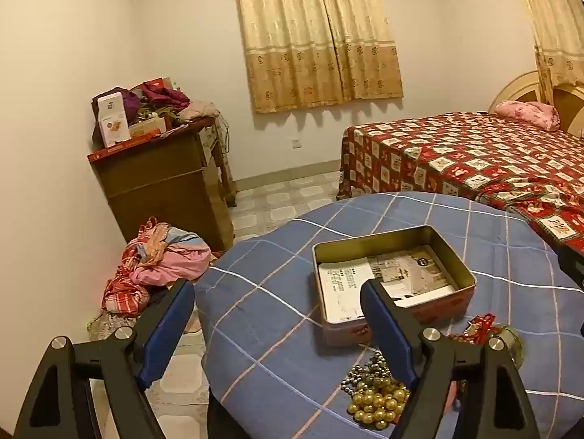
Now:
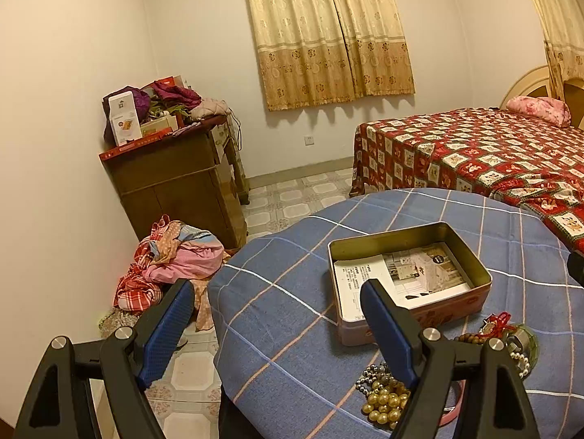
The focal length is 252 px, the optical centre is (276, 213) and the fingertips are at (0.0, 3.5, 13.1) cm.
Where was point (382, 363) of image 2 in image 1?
[366, 364]
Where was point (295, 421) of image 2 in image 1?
[282, 421]
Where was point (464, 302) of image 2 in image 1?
[449, 304]
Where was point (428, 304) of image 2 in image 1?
[413, 306]
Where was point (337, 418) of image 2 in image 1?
[323, 418]
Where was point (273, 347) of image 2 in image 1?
[259, 349]
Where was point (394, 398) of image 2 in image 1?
[378, 398]
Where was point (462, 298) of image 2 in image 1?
[446, 300]
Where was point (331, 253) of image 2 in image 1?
[316, 255]
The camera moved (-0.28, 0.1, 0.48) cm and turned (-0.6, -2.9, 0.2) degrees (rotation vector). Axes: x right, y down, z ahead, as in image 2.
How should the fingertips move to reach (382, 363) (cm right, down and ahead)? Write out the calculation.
In image 1: (366, 364)
Lens distortion: too large to triangulate
Depth by eye ~ 21.7 cm
Right of the camera ~ 11.3 cm
Down from the camera ~ 16.0 cm
From the fingertips = (right, down, depth) - fingertips = (11.3, 16.0, 21.7) - (0.0, 3.5, 13.1) = (11.3, 12.5, 8.6) cm
Is that point where the fingertips would close? no
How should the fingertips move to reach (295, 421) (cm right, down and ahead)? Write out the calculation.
In image 1: (282, 421)
Lens distortion: too large to triangulate
Depth by eye ~ 17.7 cm
Right of the camera ~ 1.8 cm
Down from the camera ~ 19.6 cm
From the fingertips = (right, down, depth) - fingertips = (1.8, 19.6, 17.7) - (0.0, 3.5, 13.1) = (1.8, 16.1, 4.6) cm
Is that point where the fingertips would close? no
